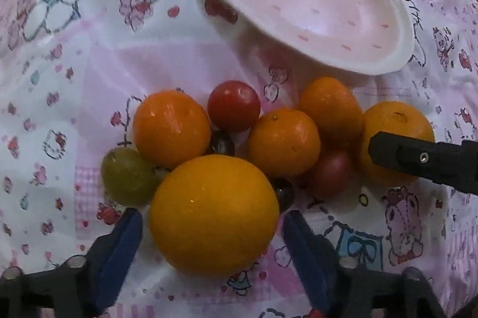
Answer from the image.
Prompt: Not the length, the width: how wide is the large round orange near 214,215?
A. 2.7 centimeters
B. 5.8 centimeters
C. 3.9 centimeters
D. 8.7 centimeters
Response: B

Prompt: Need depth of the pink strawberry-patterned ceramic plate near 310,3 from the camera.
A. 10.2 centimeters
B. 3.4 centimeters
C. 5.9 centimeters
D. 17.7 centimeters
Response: D

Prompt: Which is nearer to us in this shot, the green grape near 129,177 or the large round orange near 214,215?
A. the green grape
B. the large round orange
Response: B

